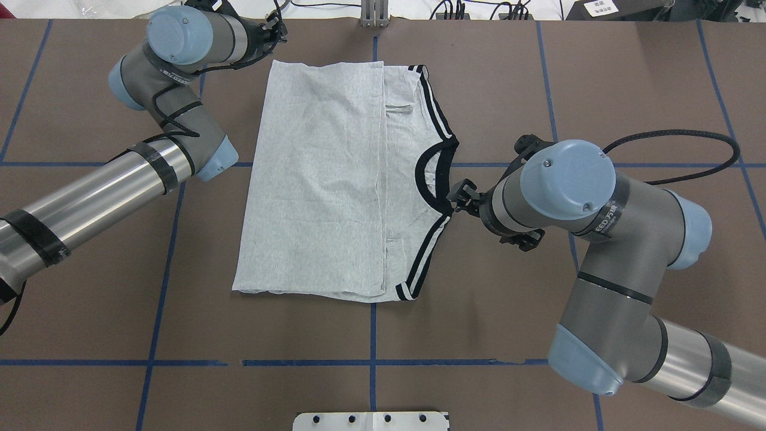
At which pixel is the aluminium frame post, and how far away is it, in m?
(373, 13), 0.992 m
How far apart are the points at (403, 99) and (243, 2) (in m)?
0.616
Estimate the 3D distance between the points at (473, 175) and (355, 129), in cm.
27.7
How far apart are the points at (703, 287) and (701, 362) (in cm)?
51.1
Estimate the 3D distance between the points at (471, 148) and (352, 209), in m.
0.296
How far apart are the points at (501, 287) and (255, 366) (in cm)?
48.0
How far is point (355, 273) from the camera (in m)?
0.796
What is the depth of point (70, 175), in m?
0.879
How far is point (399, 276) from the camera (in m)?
0.792
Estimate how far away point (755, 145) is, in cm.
93.2
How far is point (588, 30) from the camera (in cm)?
103.3
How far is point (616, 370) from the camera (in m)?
0.417
